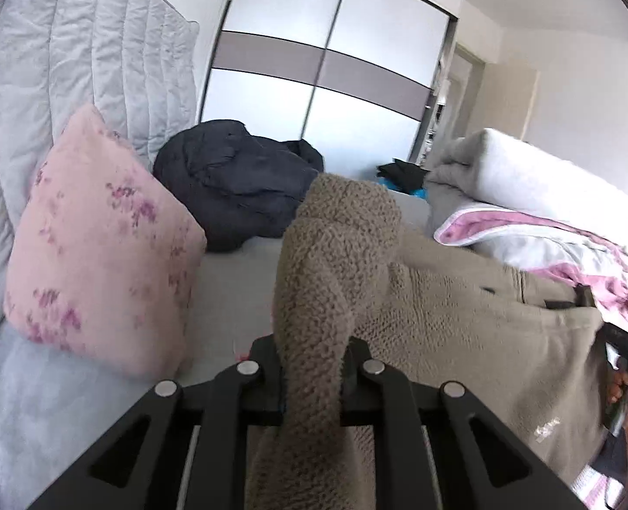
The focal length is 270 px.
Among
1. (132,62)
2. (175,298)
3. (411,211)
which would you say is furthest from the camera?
(411,211)

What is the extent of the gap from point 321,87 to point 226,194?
1.488 metres

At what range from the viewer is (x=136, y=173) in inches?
10.93

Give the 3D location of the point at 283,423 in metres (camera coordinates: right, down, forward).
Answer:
(-0.009, 0.051, 0.070)

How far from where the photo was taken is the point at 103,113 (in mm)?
396

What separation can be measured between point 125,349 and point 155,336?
40 millimetres

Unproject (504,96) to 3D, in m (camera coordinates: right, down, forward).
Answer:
(1.863, -1.533, 1.769)

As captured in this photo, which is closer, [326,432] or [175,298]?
[326,432]

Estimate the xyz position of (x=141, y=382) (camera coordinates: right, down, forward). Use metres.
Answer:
(-0.200, 0.149, 0.240)

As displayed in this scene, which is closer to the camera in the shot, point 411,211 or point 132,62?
point 132,62

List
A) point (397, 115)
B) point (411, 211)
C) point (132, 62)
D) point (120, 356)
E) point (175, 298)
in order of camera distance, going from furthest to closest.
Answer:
point (397, 115), point (411, 211), point (132, 62), point (175, 298), point (120, 356)

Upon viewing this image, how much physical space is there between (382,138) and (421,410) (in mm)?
2050

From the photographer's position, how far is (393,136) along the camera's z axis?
1.837 metres

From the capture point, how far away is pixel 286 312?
89 mm

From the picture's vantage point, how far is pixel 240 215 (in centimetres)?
54.1

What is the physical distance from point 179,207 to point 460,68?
3.072m

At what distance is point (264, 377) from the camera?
0.079 metres

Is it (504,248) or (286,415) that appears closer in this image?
(286,415)

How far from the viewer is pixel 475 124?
7.135 ft

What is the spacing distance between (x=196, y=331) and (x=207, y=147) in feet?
1.394

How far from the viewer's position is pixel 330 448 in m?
0.068

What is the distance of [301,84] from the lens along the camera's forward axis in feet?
5.134

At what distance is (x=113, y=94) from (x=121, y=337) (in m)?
0.568
